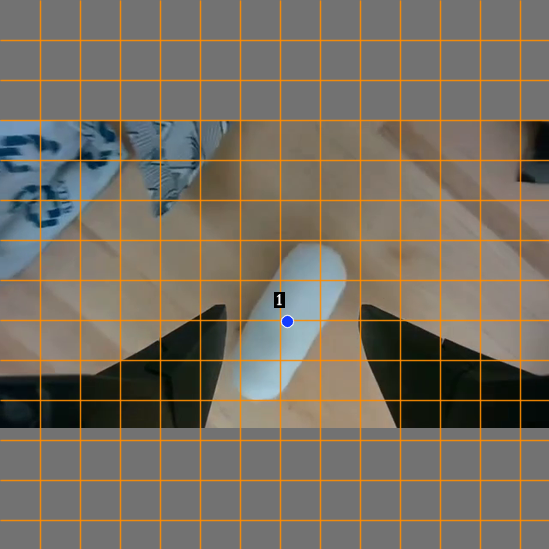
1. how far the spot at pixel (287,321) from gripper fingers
approx 2.3 centimeters
